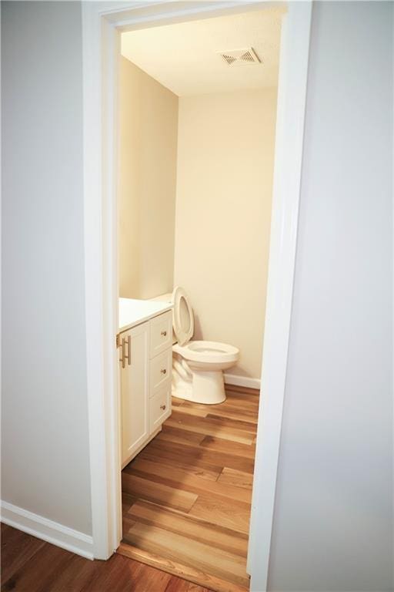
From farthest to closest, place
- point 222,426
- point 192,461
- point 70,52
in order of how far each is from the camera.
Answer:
point 222,426, point 192,461, point 70,52

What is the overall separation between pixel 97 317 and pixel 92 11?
1.08 metres

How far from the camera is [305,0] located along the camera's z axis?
1.08 meters

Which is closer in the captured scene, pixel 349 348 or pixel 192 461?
pixel 349 348

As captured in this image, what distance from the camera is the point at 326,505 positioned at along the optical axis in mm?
1314

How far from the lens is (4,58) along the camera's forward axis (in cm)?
151

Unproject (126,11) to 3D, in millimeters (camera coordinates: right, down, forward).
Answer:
(-240, -968, 1293)

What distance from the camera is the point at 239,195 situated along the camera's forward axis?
133 inches

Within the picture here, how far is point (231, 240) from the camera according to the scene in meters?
3.48

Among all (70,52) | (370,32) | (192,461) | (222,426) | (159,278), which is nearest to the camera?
(370,32)

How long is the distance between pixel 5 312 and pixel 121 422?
86cm

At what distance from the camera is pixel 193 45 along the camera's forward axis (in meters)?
2.42

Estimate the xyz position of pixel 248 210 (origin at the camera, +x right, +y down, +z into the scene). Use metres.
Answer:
(0.46, -0.77, 3.38)

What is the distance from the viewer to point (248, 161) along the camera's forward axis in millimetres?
3312

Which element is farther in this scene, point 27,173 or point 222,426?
point 222,426

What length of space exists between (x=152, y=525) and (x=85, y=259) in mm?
1360

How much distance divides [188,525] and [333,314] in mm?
1367

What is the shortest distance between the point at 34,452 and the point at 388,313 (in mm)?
1630

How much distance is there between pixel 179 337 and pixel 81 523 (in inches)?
66.6

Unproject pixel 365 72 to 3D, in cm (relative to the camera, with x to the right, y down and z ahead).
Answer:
(48, -63, 107)

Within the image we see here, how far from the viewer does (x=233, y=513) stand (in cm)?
198

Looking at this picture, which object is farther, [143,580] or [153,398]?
[153,398]

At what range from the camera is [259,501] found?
140 centimetres
